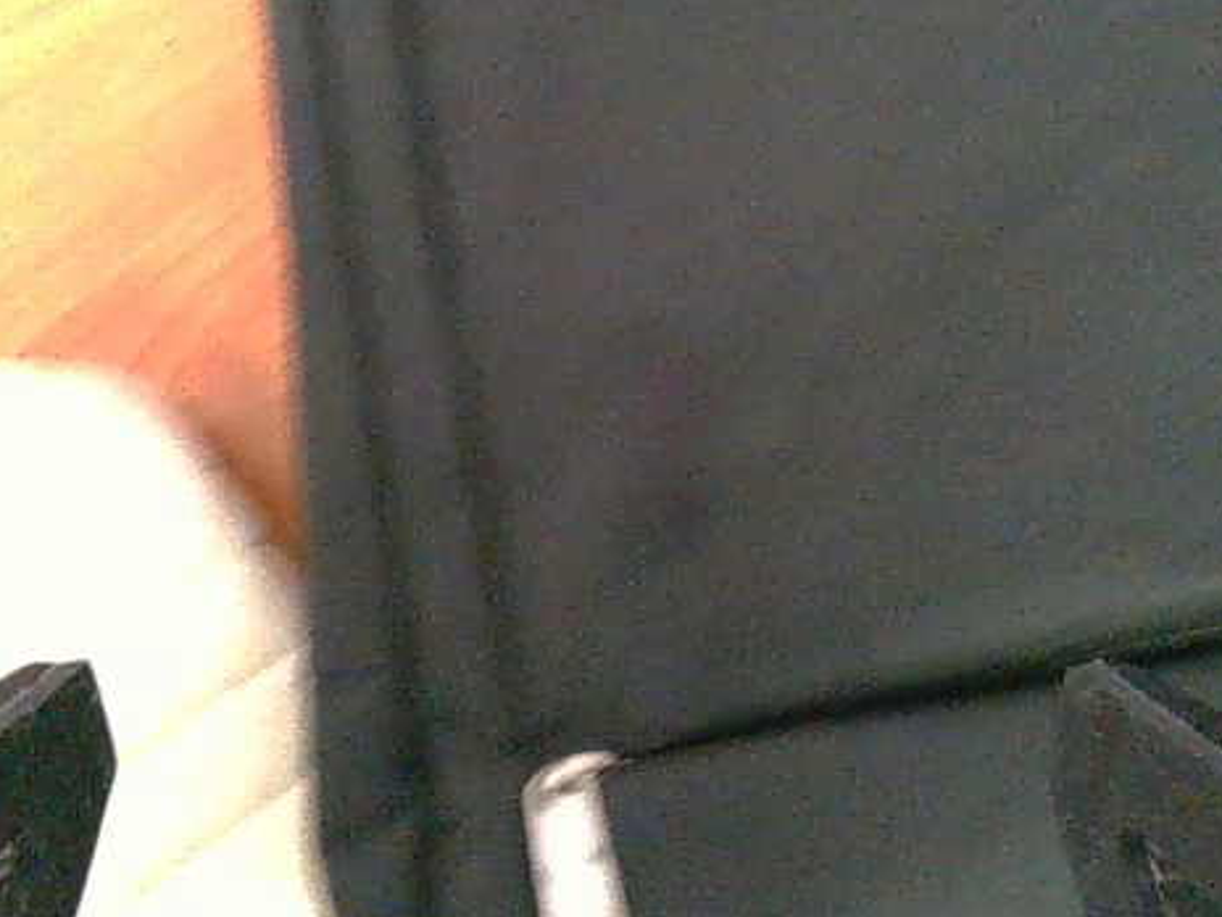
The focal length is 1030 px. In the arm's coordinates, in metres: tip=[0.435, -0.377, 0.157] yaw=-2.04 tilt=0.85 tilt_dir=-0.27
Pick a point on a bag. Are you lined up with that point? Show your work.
Bag: pixel (859, 154)
Going straight down, the gripper lands at: (673, 751)
Gap right in the picture ≈ 0.036 m
Gap up in the picture ≈ 0.095 m
Picture right, in the arm's axes = (cos(yaw), sin(yaw)) = (cos(-2.04), sin(-2.04)) = (-0.452, -0.892)
Picture up, in the arm's axes = (-sin(yaw), cos(yaw)) = (0.892, -0.452)
Move = gap right * picture right + gap up * picture up = 0.036 * (-0.452, -0.892) + 0.095 * (0.892, -0.452) = (0.068, -0.075) m
Target = tip + move = (0.435, -0.377) + (0.068, -0.075) = (0.503, -0.452) m
Distance to move = sqrt(0.068^2 + (-0.075)^2) = 0.101 m
Lined up (within 0.02 m)? 0.101 >= 0.02, so no
